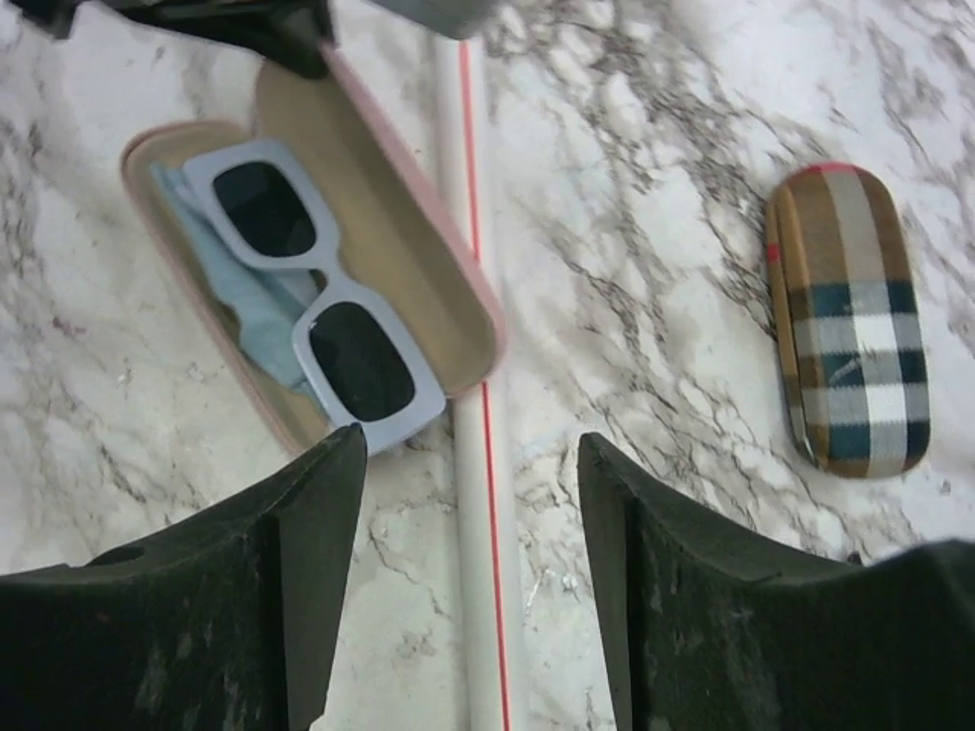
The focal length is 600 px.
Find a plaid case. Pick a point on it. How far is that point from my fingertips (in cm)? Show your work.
Where the fingertips would meet: at (468, 448), depth ≈ 14.9 cm
Plaid case: at (850, 351), depth ≈ 27.8 cm
Ahead = object depth - fingertip depth = 27.8 - 14.9 = 12.9 cm
Right of the fingertips ≈ 17.4 cm
Down from the fingertips ≈ -2.8 cm
Distance = √(ahead² + right² + down²) = √(12.9² + 17.4² + (-2.8)²) = 21.8 cm
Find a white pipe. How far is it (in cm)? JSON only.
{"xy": [492, 620], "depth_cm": 24.2}
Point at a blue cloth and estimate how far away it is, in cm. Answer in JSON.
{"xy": [268, 300], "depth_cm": 23.9}
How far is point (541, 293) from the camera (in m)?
0.295
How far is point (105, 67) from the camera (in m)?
0.277
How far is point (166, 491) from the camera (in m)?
0.256
